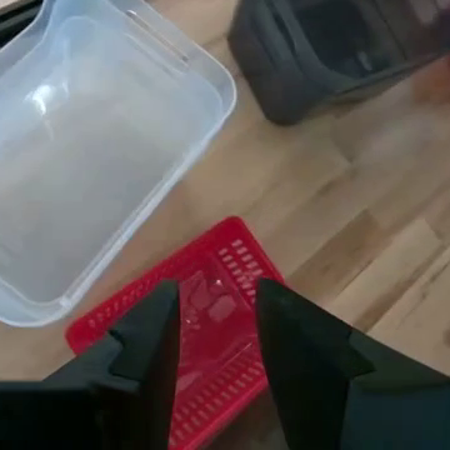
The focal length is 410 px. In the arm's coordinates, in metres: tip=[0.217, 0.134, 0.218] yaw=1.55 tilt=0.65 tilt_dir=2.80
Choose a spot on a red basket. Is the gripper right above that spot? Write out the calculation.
Red basket: at (216, 266)
Where the gripper would land: (133, 324)
Gap right in the image: about 0.070 m
Gap up in the image: about 0.048 m
Image right, in the arm's axes = (cos(yaw), sin(yaw)) = (cos(1.55), sin(1.55)) = (0.021, 1.000)
Image up, in the arm's axes = (-sin(yaw), cos(yaw)) = (-1.000, 0.021)
Move = gap right * image right + gap up * image up = 0.070 * (0.021, 1.000) + 0.048 * (-1.000, 0.021) = (-0.047, 0.071) m
New position = tip + move = (0.217, 0.134) + (-0.047, 0.071) = (0.170, 0.205) m
Distance to move = sqrt((-0.047)^2 + 0.071^2) = 0.085 m
Lined up (within 0.02 m)? 0.085 >= 0.02, so no
